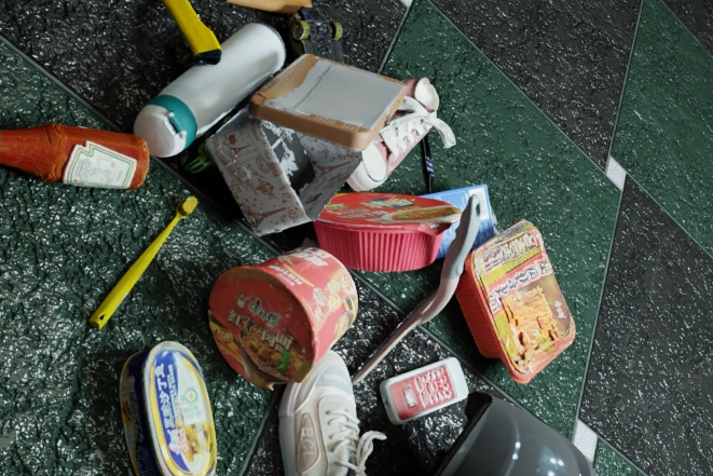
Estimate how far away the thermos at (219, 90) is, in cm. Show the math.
Edges: (145, 142), (278, 33)
Real size across the line of sight ≈ 19.3 cm
Size in the image = √((278 − 145)² + (142 − 33)²) = 172 px
Focal length ≈ 990 px
Depth = focal length × real size ÷ size in the image = 990 × 19.3 ÷ 172 = 111.1 cm
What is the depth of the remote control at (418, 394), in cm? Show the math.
Edges: (384, 405), (464, 376)
Real size across the line of sight ≈ 10.5 cm
Size in the image = √((464 − 384)² + (405 − 376)²) = 85 px
Depth = focal length × real size ÷ size in the image = 990 × 10.5 ÷ 85 = 122.3 cm
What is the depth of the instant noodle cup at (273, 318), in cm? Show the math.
Edges: (207, 312), (357, 312)
Real size across the line of sight ≈ 15.9 cm
Size in the image = 357 − 207 = 150 px
Depth = focal length × real size ÷ size in the image = 990 × 15.9 ÷ 150 = 104.9 cm
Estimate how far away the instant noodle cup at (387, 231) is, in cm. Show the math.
Edges: (319, 214), (458, 221)
Real size across the line of sight ≈ 16.4 cm
Size in the image = √((458 − 319)² + (221 − 214)²) = 139 px
Depth = focal length × real size ÷ size in the image = 990 × 16.4 ÷ 139 = 116.8 cm
